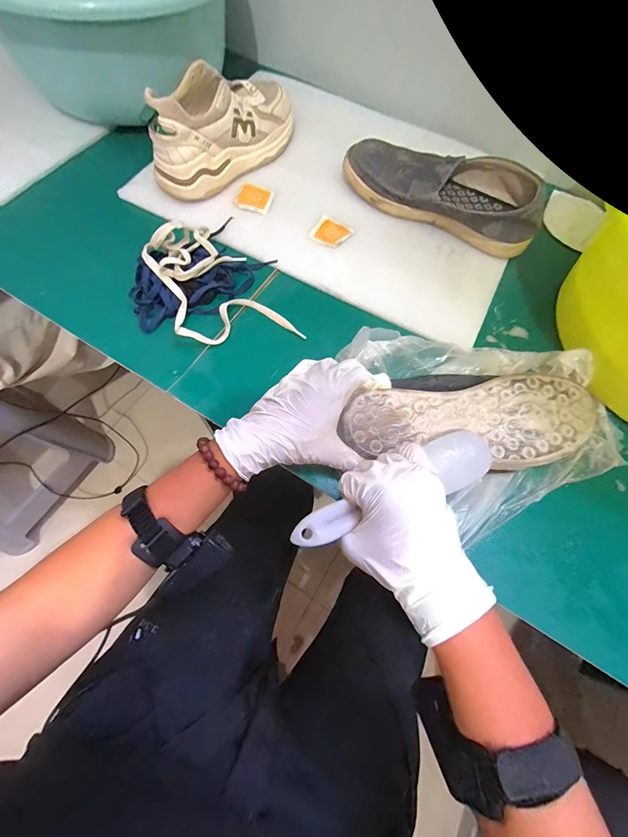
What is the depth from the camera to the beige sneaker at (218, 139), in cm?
46.9
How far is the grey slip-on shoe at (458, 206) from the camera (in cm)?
46.1
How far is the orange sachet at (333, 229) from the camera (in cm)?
46.5
